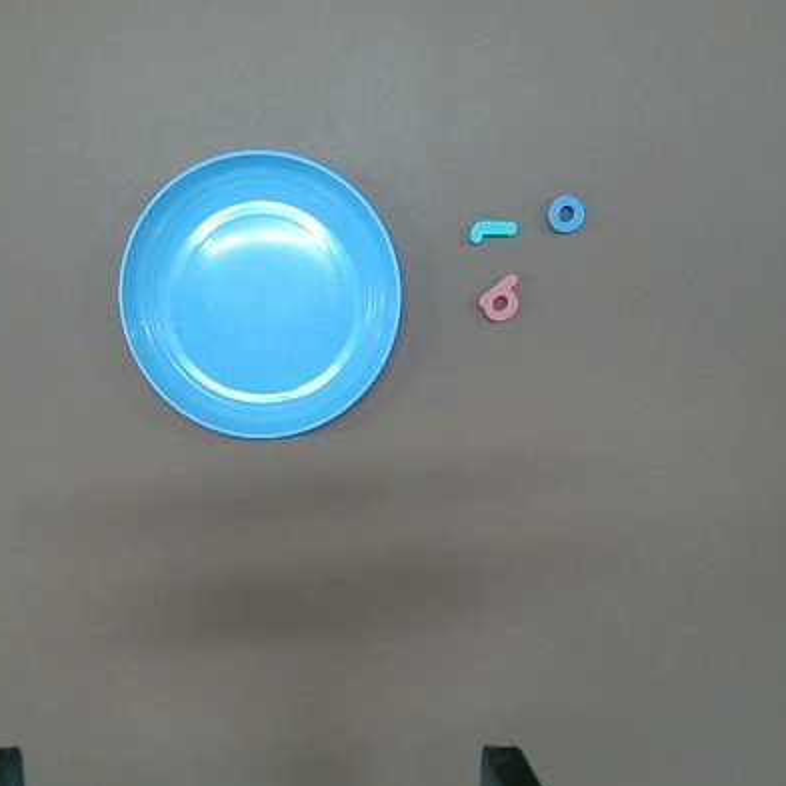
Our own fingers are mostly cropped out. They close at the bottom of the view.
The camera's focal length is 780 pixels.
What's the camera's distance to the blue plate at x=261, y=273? 557 millimeters.
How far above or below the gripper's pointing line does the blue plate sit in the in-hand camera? Offset is 169 millimeters up.
